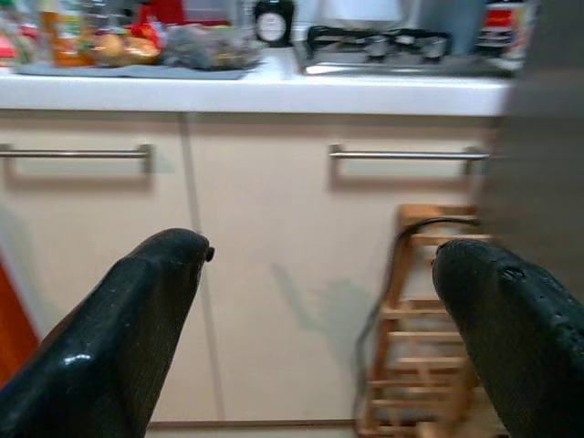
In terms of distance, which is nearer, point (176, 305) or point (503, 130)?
point (176, 305)

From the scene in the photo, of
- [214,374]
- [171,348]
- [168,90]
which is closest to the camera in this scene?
[171,348]

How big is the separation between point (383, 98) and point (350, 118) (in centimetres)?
4.5

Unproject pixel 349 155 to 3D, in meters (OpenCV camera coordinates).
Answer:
(0.075, -0.074, 0.465)

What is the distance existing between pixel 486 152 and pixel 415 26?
18.75 inches

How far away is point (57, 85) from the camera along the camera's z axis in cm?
43.5

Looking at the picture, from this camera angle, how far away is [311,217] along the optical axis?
52.4 centimetres

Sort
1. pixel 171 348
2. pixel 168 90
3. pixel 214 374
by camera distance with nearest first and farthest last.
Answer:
pixel 171 348
pixel 168 90
pixel 214 374

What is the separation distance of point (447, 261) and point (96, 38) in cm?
51.9

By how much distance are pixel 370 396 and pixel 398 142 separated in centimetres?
50.1

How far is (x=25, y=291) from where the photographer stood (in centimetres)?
59.7

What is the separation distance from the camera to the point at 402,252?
1.688ft

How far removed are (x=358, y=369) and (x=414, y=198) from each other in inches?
14.81

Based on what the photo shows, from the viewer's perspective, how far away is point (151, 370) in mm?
71

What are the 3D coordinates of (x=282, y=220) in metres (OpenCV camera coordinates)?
(-0.012, 0.008, 0.529)

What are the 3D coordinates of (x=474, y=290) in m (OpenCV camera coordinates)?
(0.042, 0.017, 0.084)

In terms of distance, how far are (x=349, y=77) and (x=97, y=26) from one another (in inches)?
12.62

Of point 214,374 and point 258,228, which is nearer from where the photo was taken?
point 258,228

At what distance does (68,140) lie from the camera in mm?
475

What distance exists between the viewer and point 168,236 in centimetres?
9.0

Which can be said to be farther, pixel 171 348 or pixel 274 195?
pixel 274 195

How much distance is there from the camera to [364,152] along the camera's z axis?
46.2 cm

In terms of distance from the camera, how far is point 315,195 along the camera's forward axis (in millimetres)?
507
